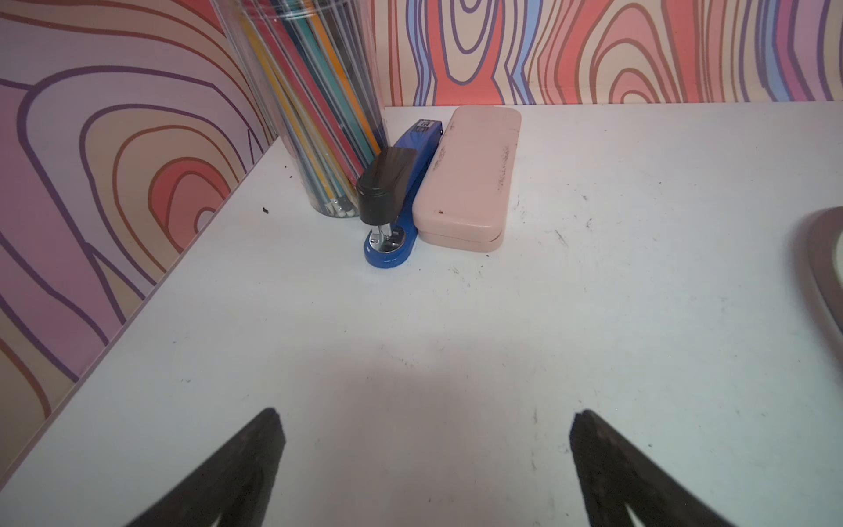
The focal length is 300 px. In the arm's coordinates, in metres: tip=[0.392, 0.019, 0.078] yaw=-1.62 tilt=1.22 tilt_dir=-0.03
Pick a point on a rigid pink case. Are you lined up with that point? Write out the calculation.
Rigid pink case: pixel (470, 182)
Where the gripper would land if lowered vertically: (430, 468)
Offset right in the picture ~ 0.035 m
Offset up in the picture ~ 0.167 m
Picture right, in the arm's axes = (cos(yaw), sin(yaw)) = (cos(-1.62), sin(-1.62)) = (-0.049, -0.999)
Picture up, in the arm's axes = (-sin(yaw), cos(yaw)) = (0.999, -0.049)
Move = offset right * picture right + offset up * picture up = 0.035 * (-0.049, -0.999) + 0.167 * (0.999, -0.049) = (0.165, -0.043) m
New position = tip + move = (0.392, 0.019) + (0.165, -0.043) = (0.557, -0.024) m
Distance to move = sqrt(0.165**2 + (-0.043)**2) = 0.171 m
Lined up (within 0.02 m)? 0.171 >= 0.02, so no
